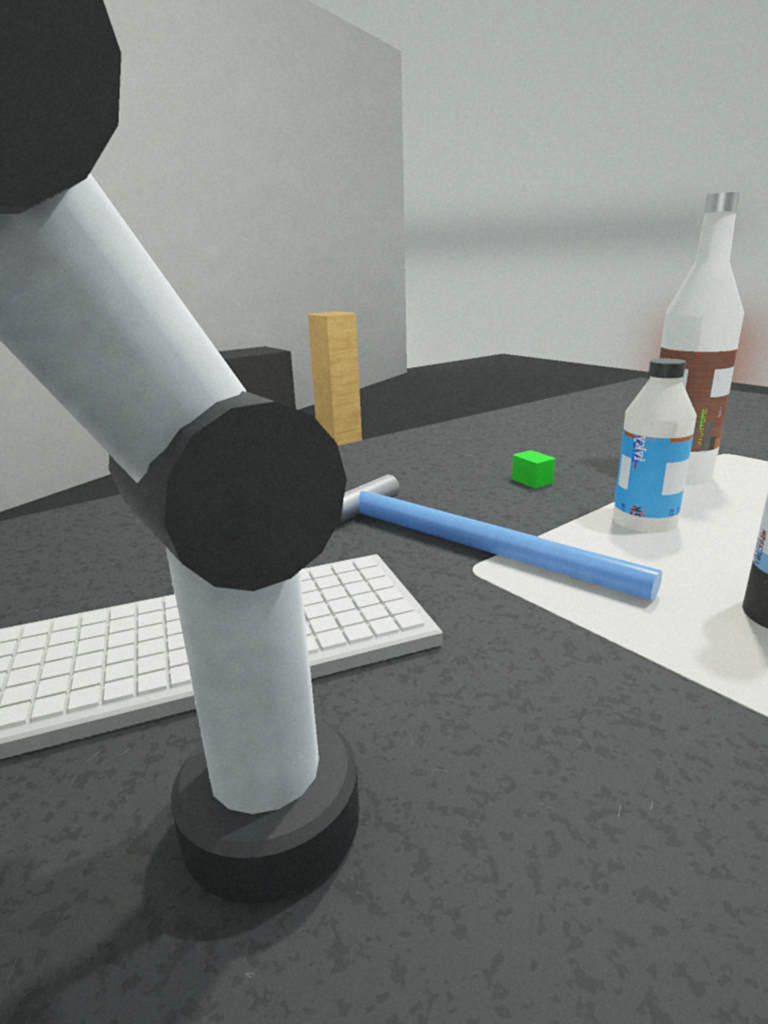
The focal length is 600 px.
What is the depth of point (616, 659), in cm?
39.9
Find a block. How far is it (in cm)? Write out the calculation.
Pixel: (533, 469)
Edges: (512, 469), (553, 469)
Apparent span = 553 - 512 = 41 px
True span ≈ 4.7 cm
Depth = focal length × true span / apparent span = 600 × 4.7 / 41 = 68.8 cm
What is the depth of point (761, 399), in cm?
108.0
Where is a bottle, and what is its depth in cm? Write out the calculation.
Pixel: (655, 451)
Edges: (645, 531), (668, 359)
Apparent span = √((668 - 645)² + (531 - 359)²) = 174 px
True span ≈ 16.0 cm
Depth = focal length × true span / apparent span = 600 × 16.0 / 174 = 55.2 cm
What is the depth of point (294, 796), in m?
0.259
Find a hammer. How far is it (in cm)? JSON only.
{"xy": [501, 540], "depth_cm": 52.5}
